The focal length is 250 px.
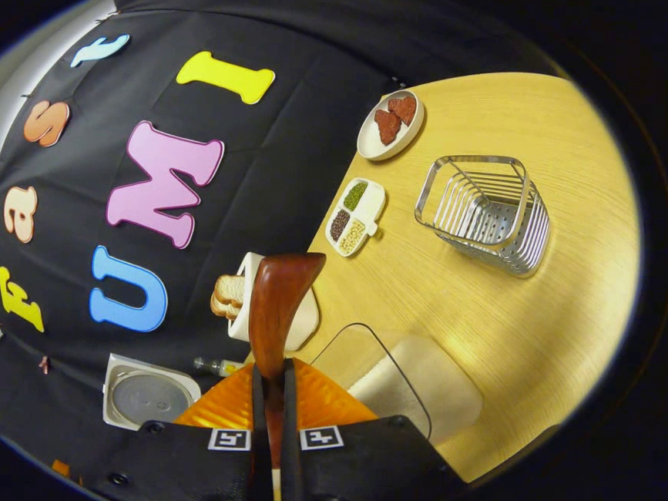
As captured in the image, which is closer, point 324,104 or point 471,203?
point 471,203

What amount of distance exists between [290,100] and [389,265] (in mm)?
588

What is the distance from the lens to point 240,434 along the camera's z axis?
0.055 m

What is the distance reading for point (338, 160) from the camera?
69.2 centimetres

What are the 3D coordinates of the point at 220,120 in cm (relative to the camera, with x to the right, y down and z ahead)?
(-28.6, -41.5, 54.5)

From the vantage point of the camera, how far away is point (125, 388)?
33.7 centimetres

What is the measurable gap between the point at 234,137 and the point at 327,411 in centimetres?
70.3

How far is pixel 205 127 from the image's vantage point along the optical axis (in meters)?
0.537

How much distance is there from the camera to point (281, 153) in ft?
2.075

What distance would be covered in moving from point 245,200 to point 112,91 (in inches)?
25.62

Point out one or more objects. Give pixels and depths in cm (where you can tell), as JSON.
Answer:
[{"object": "plate", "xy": [389, 127], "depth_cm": 45.4}, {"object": "wire chopstick holder", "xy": [482, 212]}, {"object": "divided dish", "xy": [355, 216], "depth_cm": 48.7}, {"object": "wooden spoon", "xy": [276, 300], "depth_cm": 9.9}, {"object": "clear container", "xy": [394, 385]}]

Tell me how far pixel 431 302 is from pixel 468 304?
2.16 inches

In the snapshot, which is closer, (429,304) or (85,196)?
(429,304)

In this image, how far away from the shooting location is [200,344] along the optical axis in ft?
2.403

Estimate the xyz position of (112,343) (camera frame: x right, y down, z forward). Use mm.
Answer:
(-825, 428, 607)

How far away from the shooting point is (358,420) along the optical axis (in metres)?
0.074

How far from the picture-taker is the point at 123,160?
1.558 ft

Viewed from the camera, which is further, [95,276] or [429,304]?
[95,276]
